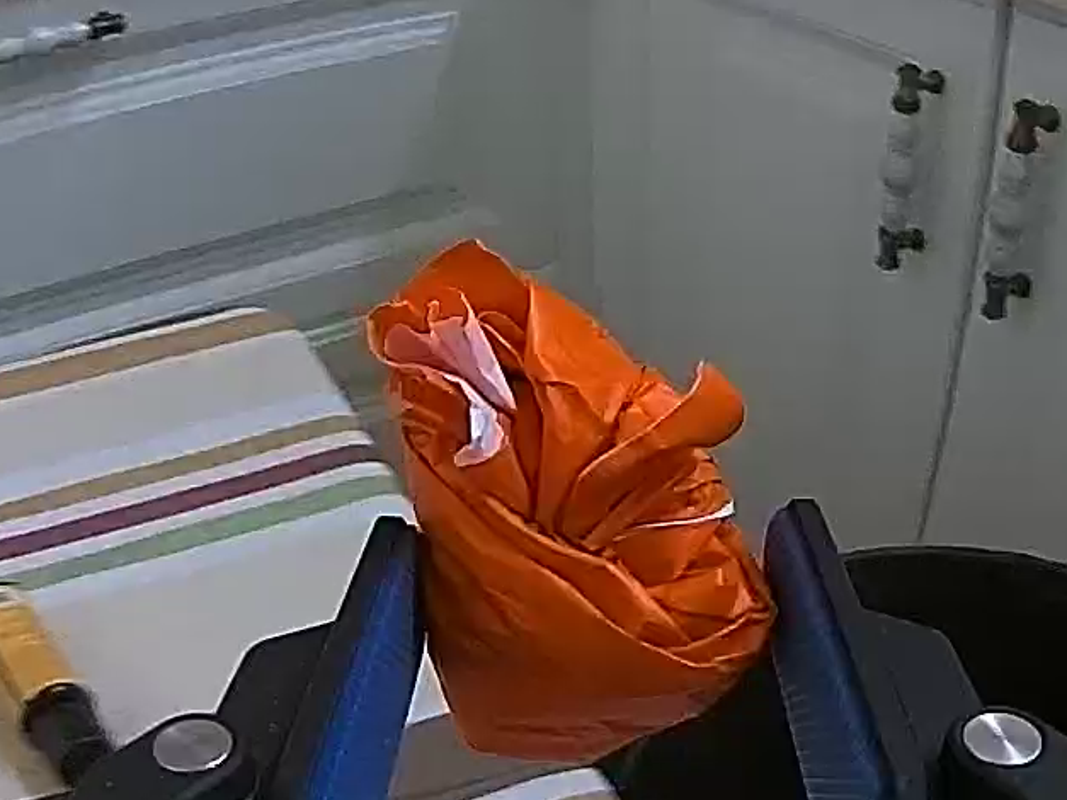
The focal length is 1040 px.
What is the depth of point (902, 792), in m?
0.074
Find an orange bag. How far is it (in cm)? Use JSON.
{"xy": [593, 582], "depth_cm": 10.5}
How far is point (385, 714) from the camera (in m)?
0.096
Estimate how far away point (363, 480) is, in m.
0.338
